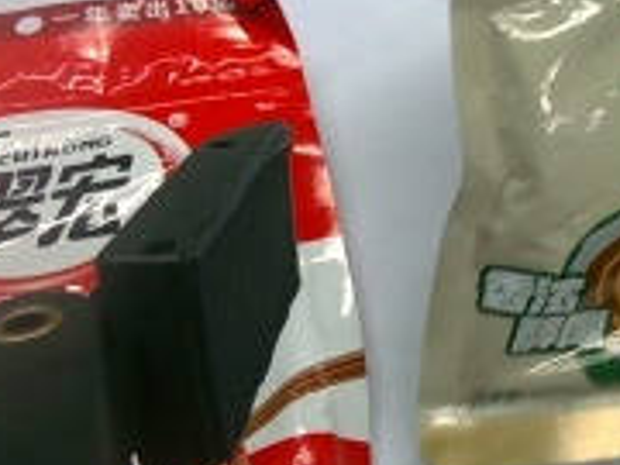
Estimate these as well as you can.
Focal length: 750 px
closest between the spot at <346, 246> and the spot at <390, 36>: the spot at <346, 246>
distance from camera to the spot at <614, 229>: 15.6 cm
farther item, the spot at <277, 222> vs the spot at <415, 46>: the spot at <415, 46>
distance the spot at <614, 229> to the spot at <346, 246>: 8.2 cm
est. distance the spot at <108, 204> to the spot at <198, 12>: 7.5 cm
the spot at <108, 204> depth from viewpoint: 21.6 cm
